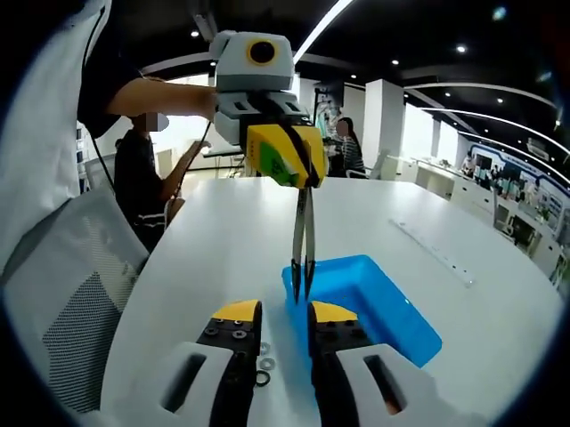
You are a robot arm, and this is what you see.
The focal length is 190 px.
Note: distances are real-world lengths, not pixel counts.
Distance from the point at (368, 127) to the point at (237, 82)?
4580mm
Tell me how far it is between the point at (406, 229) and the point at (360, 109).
4680mm
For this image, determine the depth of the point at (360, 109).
3897mm
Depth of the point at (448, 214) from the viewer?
534mm
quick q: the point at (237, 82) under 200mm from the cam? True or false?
True
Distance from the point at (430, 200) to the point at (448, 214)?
156mm
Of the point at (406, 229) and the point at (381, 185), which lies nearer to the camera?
The point at (406, 229)
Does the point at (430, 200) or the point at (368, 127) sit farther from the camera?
The point at (368, 127)
